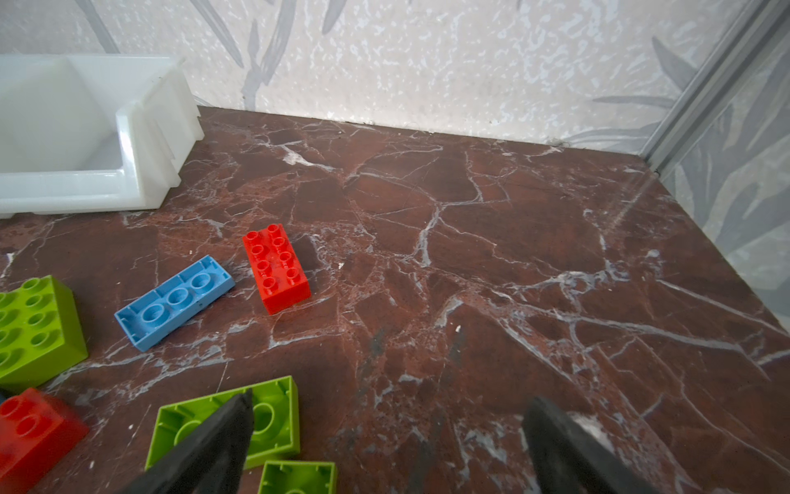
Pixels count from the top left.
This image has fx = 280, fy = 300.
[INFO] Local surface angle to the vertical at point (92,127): 2°
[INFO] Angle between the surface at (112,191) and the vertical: 45°
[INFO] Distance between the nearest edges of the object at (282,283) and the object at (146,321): 0.6 inches
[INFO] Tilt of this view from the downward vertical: 43°
